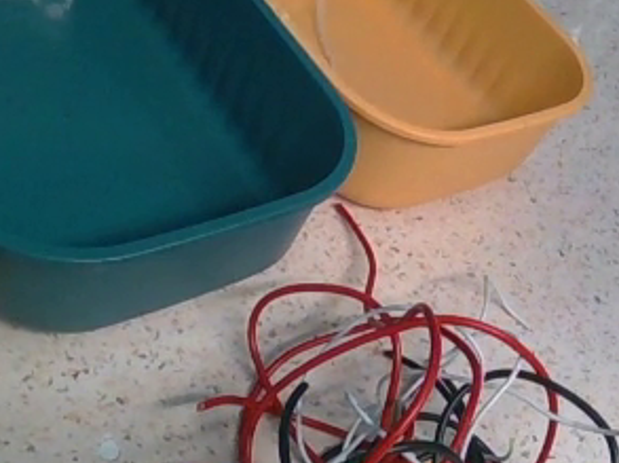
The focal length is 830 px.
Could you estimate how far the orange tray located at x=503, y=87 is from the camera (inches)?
18.7 inches
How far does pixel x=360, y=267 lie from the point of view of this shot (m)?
0.380 metres
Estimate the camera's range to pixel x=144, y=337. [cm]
32.4 centimetres
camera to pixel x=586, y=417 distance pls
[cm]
36.1 centimetres
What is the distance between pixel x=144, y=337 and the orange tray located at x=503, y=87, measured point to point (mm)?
263 millimetres
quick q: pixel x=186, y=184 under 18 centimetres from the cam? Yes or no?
No
